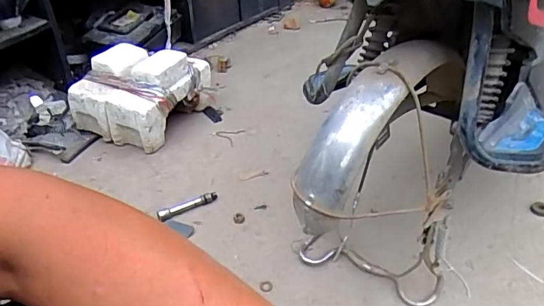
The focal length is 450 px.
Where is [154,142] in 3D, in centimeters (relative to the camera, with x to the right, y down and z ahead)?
(-29.4, -2.6, 111.7)

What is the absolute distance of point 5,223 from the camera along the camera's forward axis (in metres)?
0.219

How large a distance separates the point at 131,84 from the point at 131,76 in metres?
0.019

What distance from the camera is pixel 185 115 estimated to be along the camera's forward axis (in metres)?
1.282

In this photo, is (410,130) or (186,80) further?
(186,80)

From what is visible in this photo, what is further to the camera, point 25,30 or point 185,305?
point 25,30

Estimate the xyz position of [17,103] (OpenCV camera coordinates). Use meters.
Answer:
(-0.717, -0.139, 1.229)

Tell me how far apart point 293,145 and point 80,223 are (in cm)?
92.8

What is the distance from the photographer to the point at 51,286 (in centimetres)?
22.8

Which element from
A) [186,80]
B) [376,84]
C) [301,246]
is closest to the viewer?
[376,84]

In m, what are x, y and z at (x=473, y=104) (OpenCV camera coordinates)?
(0.245, -0.059, 0.573)

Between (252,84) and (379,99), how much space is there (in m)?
0.886

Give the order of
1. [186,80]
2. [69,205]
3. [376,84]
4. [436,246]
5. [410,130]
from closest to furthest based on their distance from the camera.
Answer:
[69,205] < [376,84] < [436,246] < [410,130] < [186,80]

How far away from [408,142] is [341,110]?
0.515 m

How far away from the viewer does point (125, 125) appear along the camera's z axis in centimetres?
110.4

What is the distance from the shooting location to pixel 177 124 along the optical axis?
1.254 metres

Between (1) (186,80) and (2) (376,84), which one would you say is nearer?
(2) (376,84)

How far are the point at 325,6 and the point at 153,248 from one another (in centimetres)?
186.2

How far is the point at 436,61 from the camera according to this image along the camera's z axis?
2.050ft

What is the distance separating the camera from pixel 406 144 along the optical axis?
106.0 centimetres

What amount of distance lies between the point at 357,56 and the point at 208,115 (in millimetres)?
659

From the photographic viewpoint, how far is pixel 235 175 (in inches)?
42.16

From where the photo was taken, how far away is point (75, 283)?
227 millimetres
